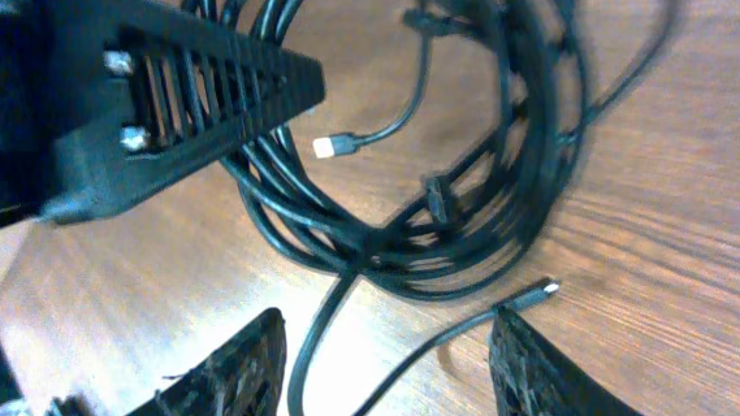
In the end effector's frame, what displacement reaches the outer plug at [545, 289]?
9.0 centimeters right; 8.6 centimeters down; 12.6 centimeters forward.
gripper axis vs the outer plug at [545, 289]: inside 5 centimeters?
No.
